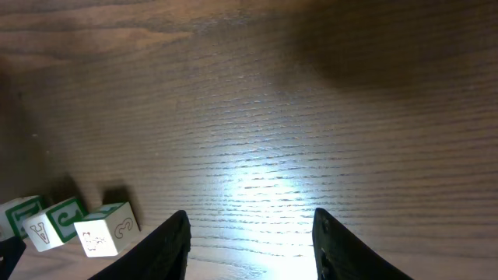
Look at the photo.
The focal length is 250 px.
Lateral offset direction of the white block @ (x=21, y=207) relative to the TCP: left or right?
Left.

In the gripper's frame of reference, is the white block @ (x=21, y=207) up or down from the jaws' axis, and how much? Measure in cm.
Down 6.9 cm.

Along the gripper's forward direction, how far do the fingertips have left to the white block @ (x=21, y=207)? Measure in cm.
9.5 cm.

